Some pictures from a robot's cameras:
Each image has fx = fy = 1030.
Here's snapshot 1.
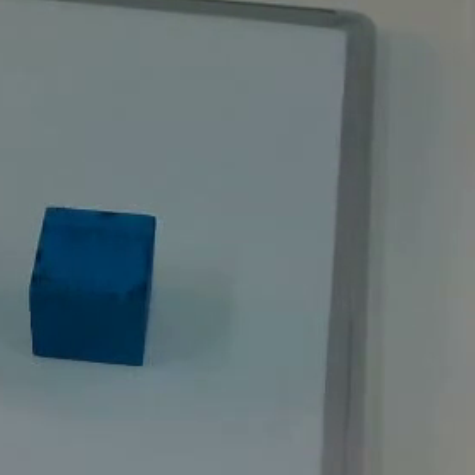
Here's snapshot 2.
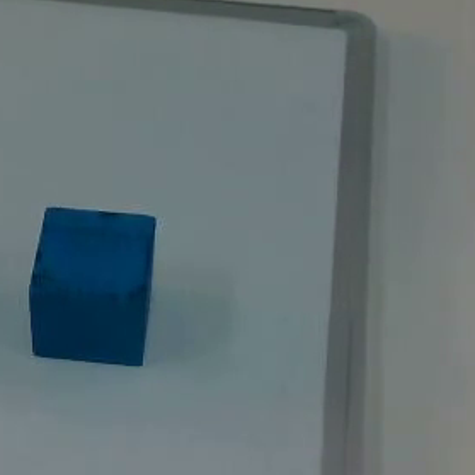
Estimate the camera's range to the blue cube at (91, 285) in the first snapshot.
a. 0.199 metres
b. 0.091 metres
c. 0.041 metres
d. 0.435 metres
d.
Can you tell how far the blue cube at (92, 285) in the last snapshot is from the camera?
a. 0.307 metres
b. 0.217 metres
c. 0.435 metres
c.
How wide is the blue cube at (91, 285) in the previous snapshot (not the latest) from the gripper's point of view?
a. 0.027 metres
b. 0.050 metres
b.
